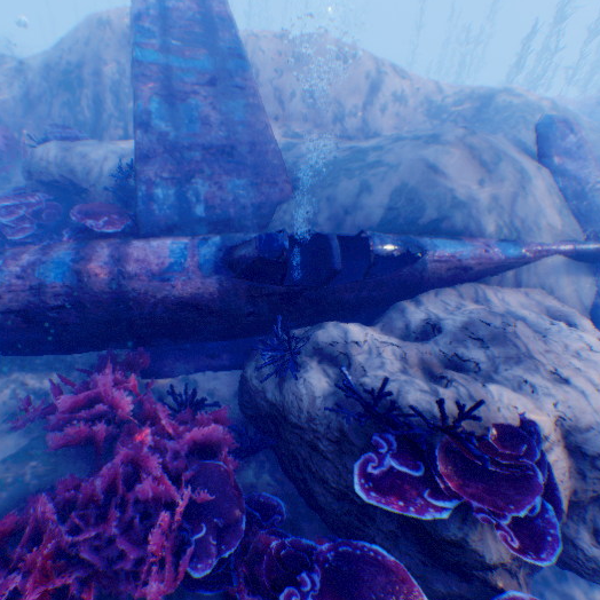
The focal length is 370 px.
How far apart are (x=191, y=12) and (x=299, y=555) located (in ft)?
29.4

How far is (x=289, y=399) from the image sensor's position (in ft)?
12.9

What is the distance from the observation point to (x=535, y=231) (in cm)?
551

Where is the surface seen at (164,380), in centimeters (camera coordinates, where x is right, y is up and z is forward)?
(-190, -114, 497)

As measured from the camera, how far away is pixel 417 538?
338 cm

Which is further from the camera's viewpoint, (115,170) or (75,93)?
(75,93)

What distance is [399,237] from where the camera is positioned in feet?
16.9

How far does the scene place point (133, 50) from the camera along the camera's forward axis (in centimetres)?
670

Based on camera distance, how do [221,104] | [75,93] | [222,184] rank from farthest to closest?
[75,93], [221,104], [222,184]

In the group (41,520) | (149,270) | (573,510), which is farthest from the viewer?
(149,270)

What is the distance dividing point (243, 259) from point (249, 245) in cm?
17

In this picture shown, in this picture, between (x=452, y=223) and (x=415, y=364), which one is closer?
(x=415, y=364)

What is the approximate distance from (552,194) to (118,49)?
33.2 feet

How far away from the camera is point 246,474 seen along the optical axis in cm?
416

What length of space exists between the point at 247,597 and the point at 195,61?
26.4 ft

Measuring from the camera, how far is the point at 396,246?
4751 millimetres

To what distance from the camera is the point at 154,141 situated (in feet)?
20.4

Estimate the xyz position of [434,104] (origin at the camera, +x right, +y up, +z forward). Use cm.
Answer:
(329, 478, 956)

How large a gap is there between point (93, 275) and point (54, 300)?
52 cm

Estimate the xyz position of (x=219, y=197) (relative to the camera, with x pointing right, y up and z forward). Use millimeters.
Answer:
(-1365, 1698, 6194)

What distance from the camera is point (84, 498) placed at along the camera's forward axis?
10.6 ft

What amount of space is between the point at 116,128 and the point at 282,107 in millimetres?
4082

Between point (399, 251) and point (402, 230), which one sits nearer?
point (399, 251)
